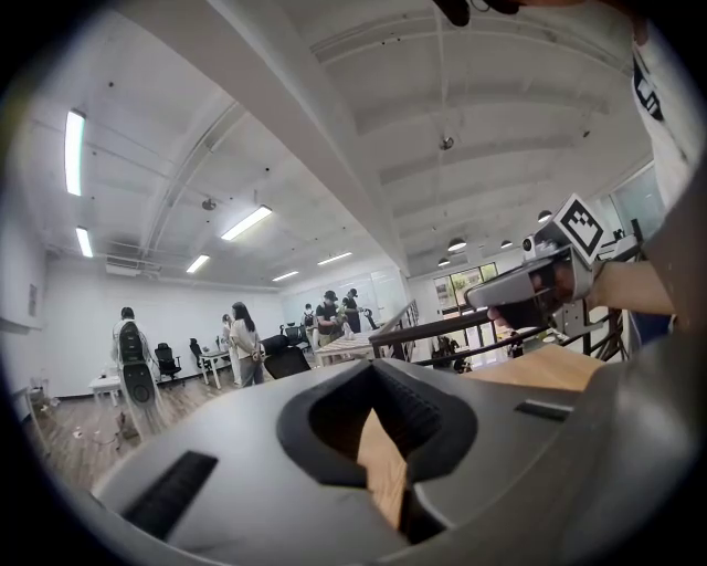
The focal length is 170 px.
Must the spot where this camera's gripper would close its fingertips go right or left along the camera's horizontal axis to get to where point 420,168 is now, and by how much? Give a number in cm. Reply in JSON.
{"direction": "right", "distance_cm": 123.1}

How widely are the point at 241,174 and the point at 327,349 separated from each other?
3057 mm

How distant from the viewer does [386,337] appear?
105.0 cm

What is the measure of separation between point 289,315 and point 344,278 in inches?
102.38

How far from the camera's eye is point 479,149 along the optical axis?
8.016 ft

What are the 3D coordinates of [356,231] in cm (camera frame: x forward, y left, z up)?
(518.6, 13.4, 160.1)

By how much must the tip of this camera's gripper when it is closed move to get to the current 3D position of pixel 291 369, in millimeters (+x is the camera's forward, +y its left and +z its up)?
(1238, 638, -747)

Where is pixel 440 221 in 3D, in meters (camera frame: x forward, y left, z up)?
(5.213, -2.723, 2.057)

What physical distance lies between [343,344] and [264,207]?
2.220 metres

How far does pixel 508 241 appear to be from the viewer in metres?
5.467

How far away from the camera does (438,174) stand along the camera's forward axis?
123.67 inches

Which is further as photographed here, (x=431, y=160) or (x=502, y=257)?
(x=502, y=257)

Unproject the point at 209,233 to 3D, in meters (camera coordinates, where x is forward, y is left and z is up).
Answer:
(3.132, 3.647, 1.158)

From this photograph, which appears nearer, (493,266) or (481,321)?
(481,321)

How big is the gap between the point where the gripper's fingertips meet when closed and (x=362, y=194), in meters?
1.546

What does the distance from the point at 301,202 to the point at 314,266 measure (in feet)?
10.385

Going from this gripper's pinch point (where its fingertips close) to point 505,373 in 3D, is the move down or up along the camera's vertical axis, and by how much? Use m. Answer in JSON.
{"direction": "down", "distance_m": 0.368}

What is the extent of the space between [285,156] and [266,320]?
534.3 centimetres

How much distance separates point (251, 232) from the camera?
12.293 ft

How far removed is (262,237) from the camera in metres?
4.109

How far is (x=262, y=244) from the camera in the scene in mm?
4475

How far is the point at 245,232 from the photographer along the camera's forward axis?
366.4 centimetres

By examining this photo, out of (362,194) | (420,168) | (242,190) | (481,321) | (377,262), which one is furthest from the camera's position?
(377,262)

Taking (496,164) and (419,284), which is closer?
(496,164)

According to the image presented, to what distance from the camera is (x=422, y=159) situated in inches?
107.97

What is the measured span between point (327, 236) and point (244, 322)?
368.2 cm

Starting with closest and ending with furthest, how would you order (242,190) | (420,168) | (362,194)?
(362,194) < (242,190) < (420,168)
